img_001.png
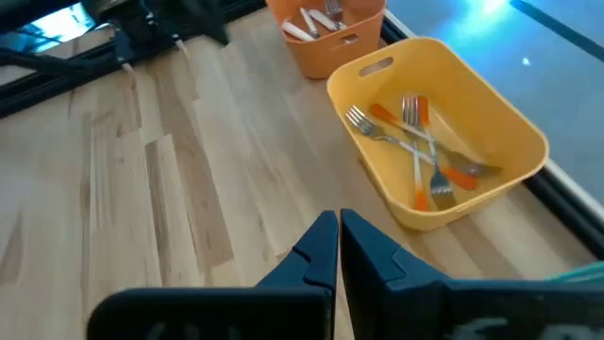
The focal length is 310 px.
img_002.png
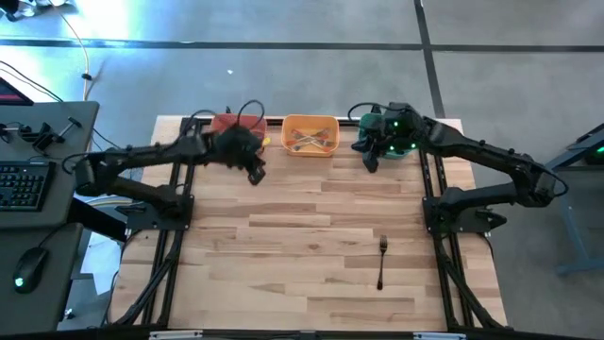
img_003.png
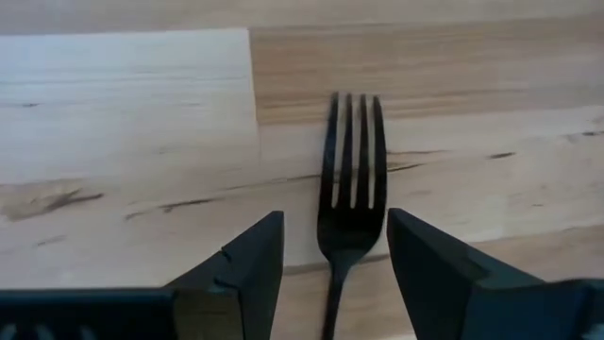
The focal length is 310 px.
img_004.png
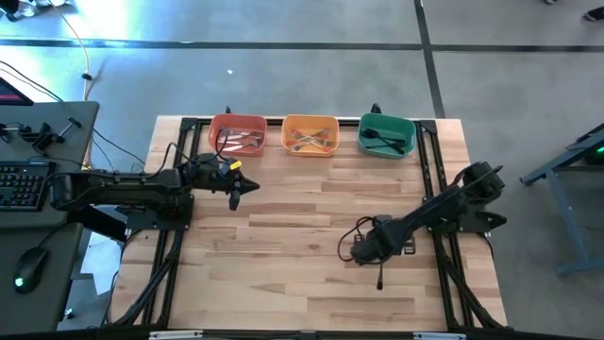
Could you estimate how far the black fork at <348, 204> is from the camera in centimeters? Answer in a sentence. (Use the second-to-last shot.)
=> The black fork at <348, 204> has a depth from the camera of 11.6 cm.
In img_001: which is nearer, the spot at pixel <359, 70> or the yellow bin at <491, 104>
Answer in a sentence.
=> Between the spot at pixel <359, 70> and the yellow bin at <491, 104>, the one closer to the camera is the yellow bin at <491, 104>.
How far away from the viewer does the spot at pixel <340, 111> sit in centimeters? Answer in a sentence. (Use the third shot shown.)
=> Along the camera's viewing axis, the spot at pixel <340, 111> is 10.9 cm out.
